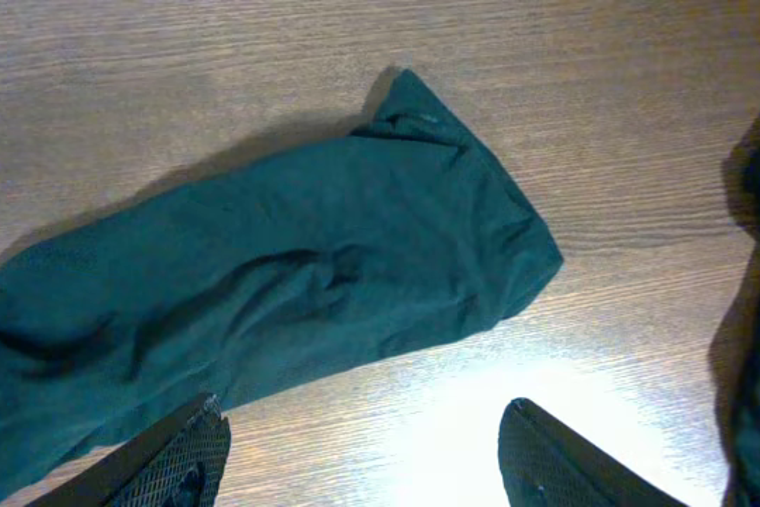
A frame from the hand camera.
State the lateral offset of the dark cloth @ 318,262 with respect to the gripper tips. (Unit: mm) Digits only. Use signs: + is right. -> -29
how far is the dark cloth @ 318,262 in front of gripper along the direction its pointing
(Unit: mm) Digits only. -> 184
